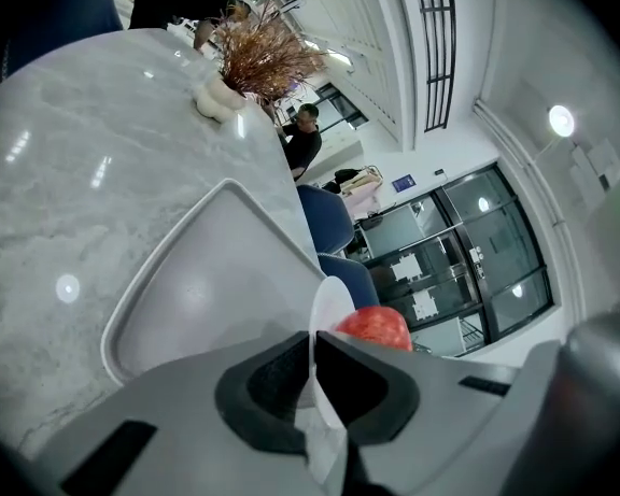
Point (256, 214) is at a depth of 26 centimeters.
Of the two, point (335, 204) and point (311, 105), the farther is point (311, 105).
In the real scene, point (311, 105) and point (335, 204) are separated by 110 centimeters, point to point.
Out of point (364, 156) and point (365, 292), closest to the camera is point (365, 292).
